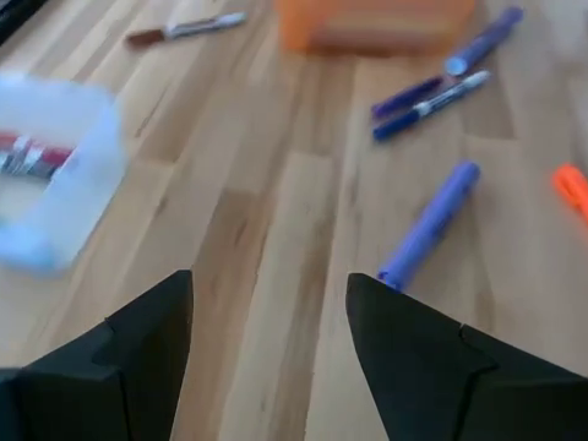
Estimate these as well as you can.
In the photo, does the purple marker at pixel x=414, y=93 appear to the left of the hand? (yes/no) no
would 10 cm of forward travel leave the gripper short of the blue marker at pixel x=472, y=83
(yes/no) yes
Determine the left-right offset of the orange marker at pixel x=575, y=189 from the fingertips. Give it in centimeters. Round it. right 22 cm
Where is the blue marker at pixel x=472, y=83 left-right relative to the gripper fingers, and how far, in centimeters? Round it. right 19 cm
How far apart sideways are the gripper tips and the orange bin at pixel x=376, y=26, and in what direction, in centimeters? Round it. right 12 cm
In the approach direction, what's the distance between the fingertips and the purple marker at pixel x=414, y=93, in centimeters? Round it. around 27 cm
The orange marker at pixel x=575, y=189 — how far ahead of the fingertips along the approach axis, in centimeters? Round it. around 17 cm
